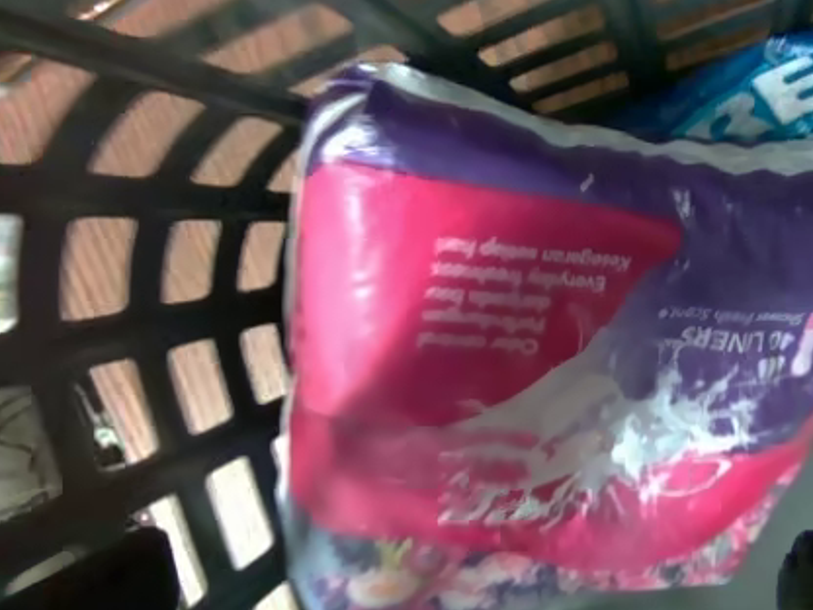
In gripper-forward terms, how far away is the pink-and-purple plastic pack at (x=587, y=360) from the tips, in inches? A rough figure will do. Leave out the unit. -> 2
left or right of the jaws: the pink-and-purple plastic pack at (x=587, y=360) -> right
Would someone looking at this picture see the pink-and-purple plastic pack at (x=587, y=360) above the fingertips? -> yes
